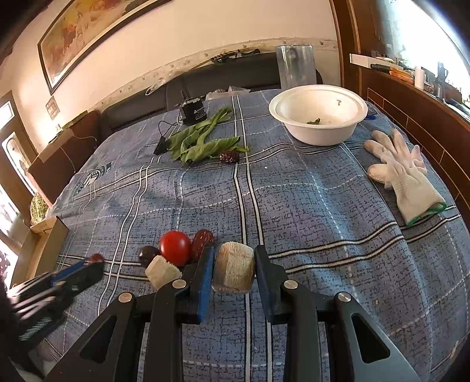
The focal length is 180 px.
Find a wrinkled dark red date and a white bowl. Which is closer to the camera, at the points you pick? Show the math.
Wrinkled dark red date: pixel (203, 238), depth ≈ 15.4 cm
White bowl: pixel (338, 107), depth ≈ 22.9 cm
Compare the depths: 15.4 < 22.9
Answer: wrinkled dark red date
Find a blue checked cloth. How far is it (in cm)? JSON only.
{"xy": [337, 231], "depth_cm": 13.5}
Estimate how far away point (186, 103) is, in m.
0.361
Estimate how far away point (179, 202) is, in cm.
21.0
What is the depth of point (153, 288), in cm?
14.2
